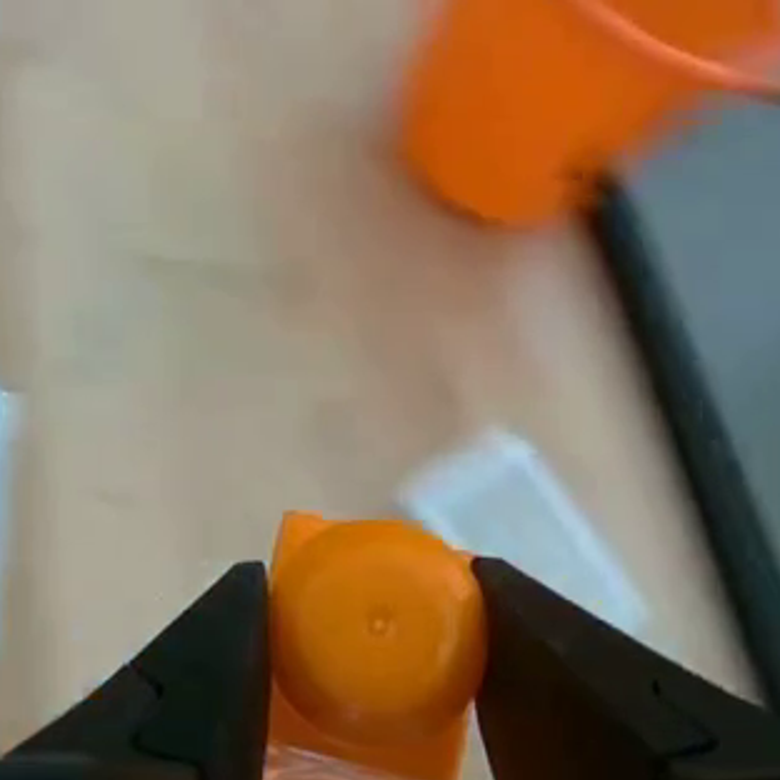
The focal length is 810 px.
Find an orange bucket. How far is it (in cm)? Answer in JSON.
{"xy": [551, 83], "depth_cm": 32.6}
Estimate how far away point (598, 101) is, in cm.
32.4
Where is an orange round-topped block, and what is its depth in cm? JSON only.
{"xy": [378, 638], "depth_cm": 9.0}
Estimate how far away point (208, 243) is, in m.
0.353
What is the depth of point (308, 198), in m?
0.384
